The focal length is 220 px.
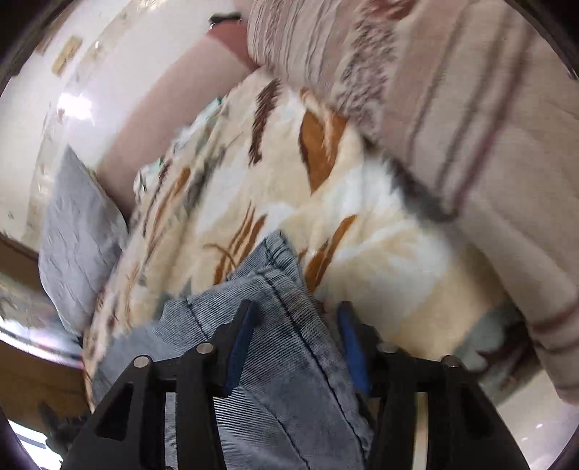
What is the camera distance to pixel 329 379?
0.337ft

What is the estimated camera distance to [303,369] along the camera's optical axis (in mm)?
106

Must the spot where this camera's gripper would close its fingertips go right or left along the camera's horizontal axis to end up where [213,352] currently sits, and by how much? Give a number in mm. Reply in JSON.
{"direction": "left", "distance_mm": 31}

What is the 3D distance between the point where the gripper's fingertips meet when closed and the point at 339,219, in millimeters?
63

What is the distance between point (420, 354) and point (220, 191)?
265 millimetres

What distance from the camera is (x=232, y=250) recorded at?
205 mm

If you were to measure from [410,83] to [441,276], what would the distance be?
105mm

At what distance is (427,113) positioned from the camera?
0.080 metres

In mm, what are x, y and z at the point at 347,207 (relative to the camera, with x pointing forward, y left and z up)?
(141, -35, 26)

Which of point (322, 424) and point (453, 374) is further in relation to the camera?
point (322, 424)

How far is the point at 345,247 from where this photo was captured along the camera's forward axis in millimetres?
135

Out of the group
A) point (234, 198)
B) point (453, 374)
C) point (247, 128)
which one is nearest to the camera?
point (453, 374)

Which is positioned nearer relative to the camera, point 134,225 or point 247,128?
point 247,128

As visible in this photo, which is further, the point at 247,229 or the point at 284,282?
the point at 247,229

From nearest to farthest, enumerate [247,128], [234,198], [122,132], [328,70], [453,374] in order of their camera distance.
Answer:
[453,374]
[328,70]
[234,198]
[247,128]
[122,132]

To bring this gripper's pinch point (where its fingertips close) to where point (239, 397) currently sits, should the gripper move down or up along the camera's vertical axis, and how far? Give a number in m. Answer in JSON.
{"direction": "down", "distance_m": 0.048}

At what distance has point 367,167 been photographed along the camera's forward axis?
0.141 m

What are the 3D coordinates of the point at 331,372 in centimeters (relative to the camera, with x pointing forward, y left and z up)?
(10.4, -2.0, -6.6)

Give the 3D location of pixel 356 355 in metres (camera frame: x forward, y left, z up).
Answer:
(0.078, -0.025, -0.042)

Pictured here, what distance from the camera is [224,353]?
0.074m

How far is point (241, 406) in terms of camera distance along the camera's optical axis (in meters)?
0.101

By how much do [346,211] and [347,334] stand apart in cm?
8.0

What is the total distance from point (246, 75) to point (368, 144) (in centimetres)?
51.4

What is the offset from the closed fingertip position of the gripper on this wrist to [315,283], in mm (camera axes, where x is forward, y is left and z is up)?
(11, -13, 14)

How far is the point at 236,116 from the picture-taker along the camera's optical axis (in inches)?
13.30

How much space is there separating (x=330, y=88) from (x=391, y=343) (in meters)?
0.194

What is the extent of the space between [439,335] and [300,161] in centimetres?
17.4
